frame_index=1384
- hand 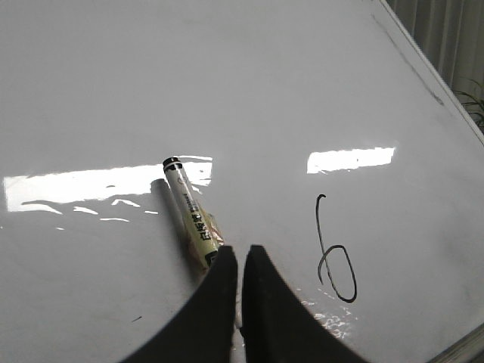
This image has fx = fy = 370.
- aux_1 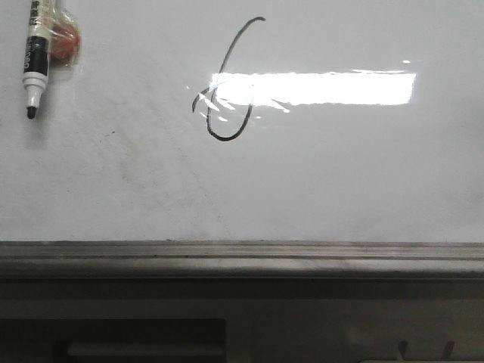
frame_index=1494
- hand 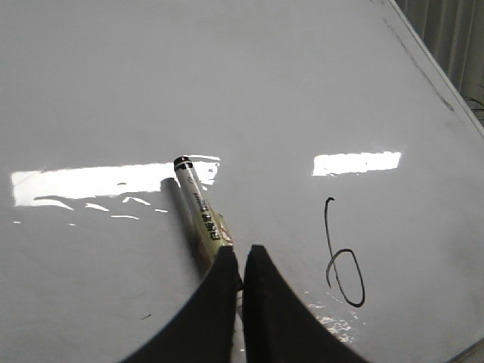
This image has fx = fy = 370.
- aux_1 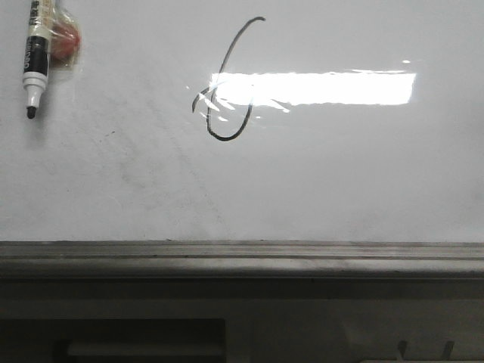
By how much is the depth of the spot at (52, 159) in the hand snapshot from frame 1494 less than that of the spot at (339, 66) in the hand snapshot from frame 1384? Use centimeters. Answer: 25.7
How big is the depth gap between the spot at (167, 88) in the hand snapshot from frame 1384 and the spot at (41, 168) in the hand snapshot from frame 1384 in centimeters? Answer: 8.9
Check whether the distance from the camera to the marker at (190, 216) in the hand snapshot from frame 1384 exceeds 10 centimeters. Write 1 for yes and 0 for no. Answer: 1
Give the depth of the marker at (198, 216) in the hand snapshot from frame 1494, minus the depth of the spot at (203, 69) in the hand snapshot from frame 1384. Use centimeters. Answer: -11.7
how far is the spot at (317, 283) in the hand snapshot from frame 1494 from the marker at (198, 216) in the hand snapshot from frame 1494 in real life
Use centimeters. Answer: 11.7
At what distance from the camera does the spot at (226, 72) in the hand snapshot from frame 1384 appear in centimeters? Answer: 40.0
